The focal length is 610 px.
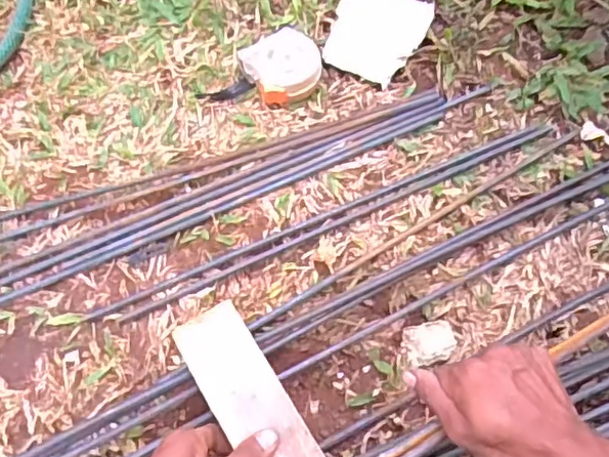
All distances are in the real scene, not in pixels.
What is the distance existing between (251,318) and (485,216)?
0.266 m

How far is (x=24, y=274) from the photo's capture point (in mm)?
616

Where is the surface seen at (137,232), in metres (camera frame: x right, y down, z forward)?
(-0.175, 0.004, 0.636)

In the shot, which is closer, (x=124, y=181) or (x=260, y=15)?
(x=124, y=181)

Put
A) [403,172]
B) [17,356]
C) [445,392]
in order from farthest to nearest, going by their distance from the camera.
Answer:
1. [403,172]
2. [17,356]
3. [445,392]

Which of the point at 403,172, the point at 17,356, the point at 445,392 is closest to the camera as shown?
the point at 445,392

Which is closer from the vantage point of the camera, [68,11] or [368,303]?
[368,303]

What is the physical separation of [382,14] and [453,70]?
10.9cm

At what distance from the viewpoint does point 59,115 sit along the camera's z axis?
72.0 centimetres

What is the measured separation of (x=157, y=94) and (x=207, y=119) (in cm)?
8.1

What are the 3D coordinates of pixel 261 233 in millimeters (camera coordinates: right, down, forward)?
(-45, 5, 634)

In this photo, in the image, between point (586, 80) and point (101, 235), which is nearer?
point (101, 235)

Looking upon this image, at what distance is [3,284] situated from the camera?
2.005 ft

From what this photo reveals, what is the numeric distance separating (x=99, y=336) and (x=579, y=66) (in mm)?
610

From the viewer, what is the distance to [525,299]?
0.614m

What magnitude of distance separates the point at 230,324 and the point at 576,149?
1.438 feet

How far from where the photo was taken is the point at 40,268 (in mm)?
619

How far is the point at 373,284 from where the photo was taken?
0.586m

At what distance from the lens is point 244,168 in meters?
0.662

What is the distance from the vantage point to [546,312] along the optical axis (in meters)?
0.616

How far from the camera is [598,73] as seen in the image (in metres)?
0.716

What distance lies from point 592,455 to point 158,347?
37.0cm

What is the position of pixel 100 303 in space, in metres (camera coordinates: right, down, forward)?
(-0.203, 0.075, 0.603)
